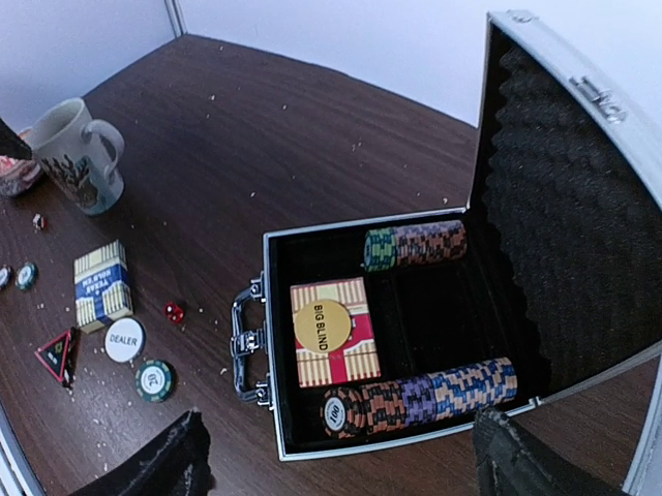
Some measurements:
**To get to the red die at column 173, row 310 in this view, which way must the cream ceramic mug at column 69, row 152 slide, left or right?
(A) left
(B) right**
B

**which way from the box at column 99, row 271 is the gripper in the image, left or right?
(A) right
(B) left**
A

**Would the fingertips overshoot the red die at column 173, row 310 if the gripper advanced 26 cm?
(A) Yes
(B) No**
A

**With the cream ceramic mug at column 69, row 152 as the fixed target, is the red die at column 173, row 310 moved down or up in the image?
(A) up
(B) down**
A

**To be placed on the cream ceramic mug at column 69, row 152, does the box at column 99, row 271 have to go down or up in the frame?
(A) down
(B) up**
B

